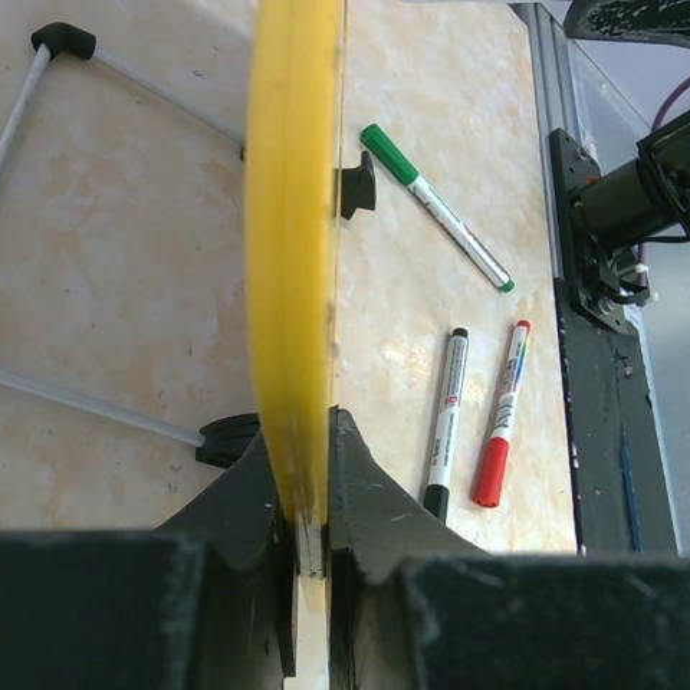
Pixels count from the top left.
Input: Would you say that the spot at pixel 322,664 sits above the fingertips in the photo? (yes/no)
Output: No.
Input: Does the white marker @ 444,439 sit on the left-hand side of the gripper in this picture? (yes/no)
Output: No.
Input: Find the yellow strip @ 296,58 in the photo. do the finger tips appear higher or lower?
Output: Lower.
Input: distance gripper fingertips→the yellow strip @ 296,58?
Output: 10.0 centimeters.
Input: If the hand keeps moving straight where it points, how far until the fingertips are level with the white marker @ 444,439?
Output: 8.4 centimeters.
